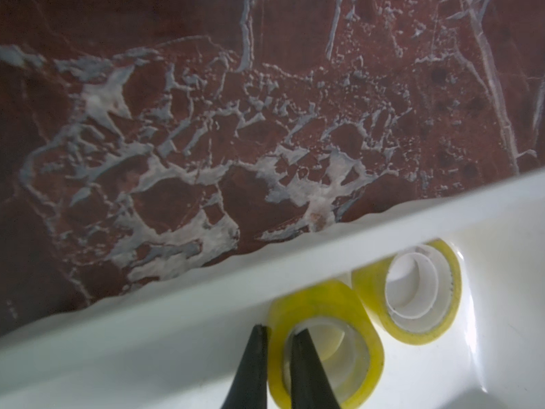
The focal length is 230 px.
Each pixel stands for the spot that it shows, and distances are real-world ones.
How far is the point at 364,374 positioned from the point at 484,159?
0.131 metres

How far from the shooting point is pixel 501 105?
13.2cm

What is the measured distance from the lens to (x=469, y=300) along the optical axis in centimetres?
12.3

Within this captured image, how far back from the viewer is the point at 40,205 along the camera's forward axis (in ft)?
0.292

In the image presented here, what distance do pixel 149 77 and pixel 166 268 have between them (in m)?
0.074

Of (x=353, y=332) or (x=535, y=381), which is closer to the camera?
(x=353, y=332)

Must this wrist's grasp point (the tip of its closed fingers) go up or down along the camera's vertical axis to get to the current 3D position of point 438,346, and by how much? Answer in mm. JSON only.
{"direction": "down", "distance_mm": 22}

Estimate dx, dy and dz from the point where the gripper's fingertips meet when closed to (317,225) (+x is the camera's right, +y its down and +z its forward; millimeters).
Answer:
(19, -41, 15)

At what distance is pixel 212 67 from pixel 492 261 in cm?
15.9

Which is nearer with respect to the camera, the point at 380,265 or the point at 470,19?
the point at 380,265

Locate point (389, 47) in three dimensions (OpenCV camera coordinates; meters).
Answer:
(0.061, -0.076, 0.117)

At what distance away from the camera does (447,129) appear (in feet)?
0.409

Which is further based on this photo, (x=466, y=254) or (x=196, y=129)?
(x=466, y=254)

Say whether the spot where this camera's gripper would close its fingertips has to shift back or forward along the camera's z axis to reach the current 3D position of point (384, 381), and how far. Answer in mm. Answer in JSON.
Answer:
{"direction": "forward", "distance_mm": 20}

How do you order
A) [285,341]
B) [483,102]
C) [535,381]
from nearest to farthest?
[285,341], [535,381], [483,102]

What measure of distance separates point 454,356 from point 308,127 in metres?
0.140

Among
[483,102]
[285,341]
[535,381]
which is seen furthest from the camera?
[483,102]

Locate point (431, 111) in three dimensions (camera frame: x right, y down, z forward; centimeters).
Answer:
(8.7, -4.7, 12.2)

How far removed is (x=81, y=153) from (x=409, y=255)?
0.498 ft

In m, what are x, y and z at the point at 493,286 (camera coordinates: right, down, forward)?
(0.114, 0.040, 0.115)

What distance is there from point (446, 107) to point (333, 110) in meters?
0.068

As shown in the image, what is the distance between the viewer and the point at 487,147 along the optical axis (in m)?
0.130

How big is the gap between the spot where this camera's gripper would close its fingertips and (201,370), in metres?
0.036

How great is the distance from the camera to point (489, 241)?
0.109 metres

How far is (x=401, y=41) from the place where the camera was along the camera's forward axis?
118mm

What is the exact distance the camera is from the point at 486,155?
0.130m

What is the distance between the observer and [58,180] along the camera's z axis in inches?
3.54
